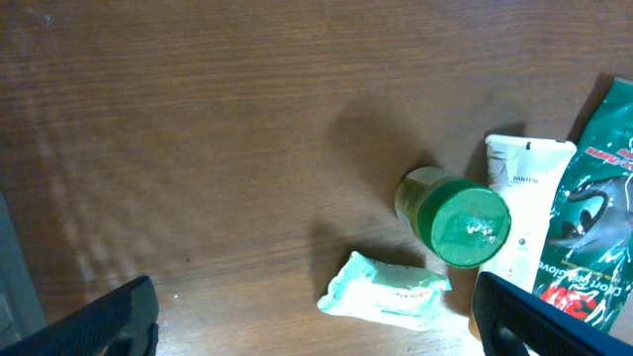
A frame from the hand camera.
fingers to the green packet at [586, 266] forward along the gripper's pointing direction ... 0.19 m
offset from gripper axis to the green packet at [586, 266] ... right by 0.29 m, then down by 0.16 m
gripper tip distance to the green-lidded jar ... 0.18 m
